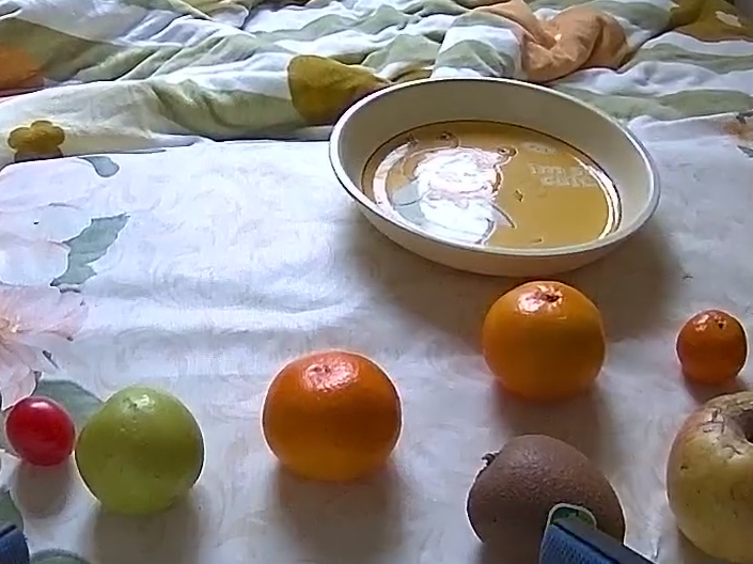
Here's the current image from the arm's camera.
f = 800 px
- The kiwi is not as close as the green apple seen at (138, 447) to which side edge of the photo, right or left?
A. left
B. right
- A
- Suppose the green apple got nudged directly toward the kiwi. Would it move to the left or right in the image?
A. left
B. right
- B
